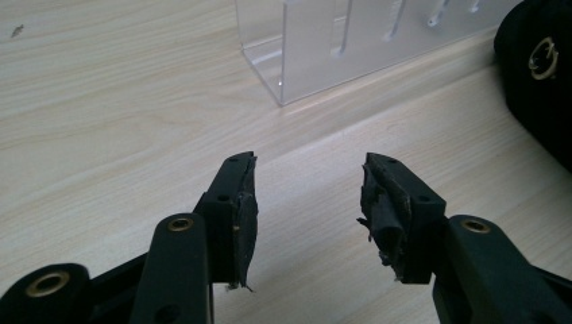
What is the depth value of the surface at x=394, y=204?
0.081 meters

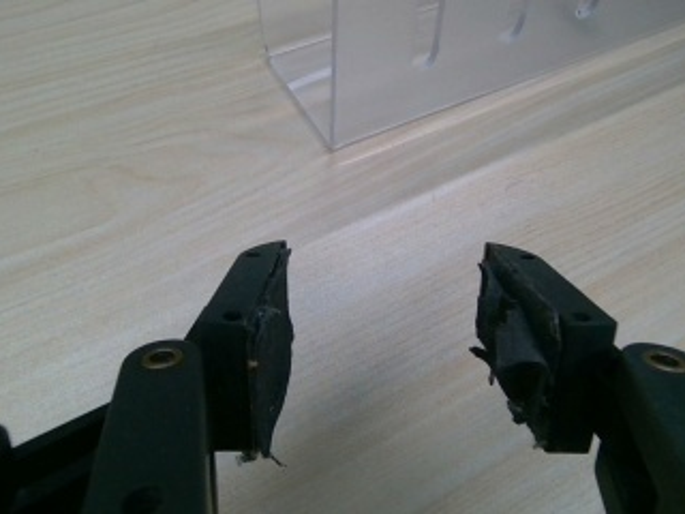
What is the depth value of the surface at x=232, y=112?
0.197 meters

